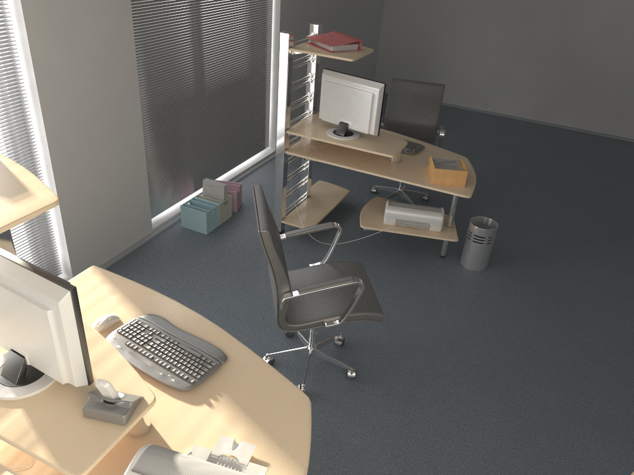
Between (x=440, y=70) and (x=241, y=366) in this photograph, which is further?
(x=440, y=70)

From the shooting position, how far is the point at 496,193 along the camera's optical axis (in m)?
5.47

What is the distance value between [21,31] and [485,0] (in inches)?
239

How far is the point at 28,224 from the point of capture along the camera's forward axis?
10.8 feet

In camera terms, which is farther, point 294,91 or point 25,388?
point 294,91

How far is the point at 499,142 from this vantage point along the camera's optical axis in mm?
6772

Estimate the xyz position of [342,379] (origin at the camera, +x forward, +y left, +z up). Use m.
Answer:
(3.13, -0.15, -0.81)

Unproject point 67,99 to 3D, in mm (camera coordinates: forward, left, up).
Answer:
(3220, 1465, 811)

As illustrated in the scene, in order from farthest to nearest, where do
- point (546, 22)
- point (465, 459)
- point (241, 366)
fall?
point (546, 22), point (465, 459), point (241, 366)

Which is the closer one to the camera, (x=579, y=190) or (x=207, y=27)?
(x=207, y=27)

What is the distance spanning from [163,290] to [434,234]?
78.1 inches

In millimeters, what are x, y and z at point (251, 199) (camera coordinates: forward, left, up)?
(4976, 592, 345)

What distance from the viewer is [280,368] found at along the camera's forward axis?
3166 mm

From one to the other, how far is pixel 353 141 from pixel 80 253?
2019 mm

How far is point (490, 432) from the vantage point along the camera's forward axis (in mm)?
2870

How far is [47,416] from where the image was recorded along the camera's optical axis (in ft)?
5.51

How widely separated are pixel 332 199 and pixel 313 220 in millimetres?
433

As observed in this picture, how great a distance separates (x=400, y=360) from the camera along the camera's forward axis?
3.30 metres

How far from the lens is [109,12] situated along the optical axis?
333 cm

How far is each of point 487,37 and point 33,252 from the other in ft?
20.7

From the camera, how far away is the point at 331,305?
2.84m

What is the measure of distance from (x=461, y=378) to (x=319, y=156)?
6.06 feet

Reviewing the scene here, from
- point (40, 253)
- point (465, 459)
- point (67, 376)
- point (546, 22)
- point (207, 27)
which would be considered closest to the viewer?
point (67, 376)
